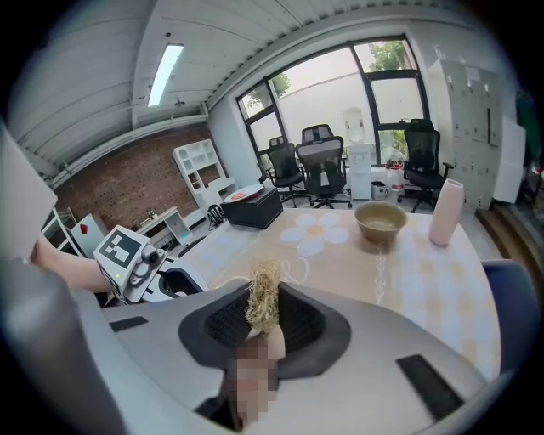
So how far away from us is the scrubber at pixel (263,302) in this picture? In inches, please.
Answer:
3.5
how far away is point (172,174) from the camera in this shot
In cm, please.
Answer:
243.9
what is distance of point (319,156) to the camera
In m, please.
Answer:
1.275
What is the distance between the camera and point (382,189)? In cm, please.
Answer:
148.6
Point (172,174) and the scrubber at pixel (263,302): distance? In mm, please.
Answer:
3382
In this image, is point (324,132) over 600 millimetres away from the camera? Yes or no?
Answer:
Yes
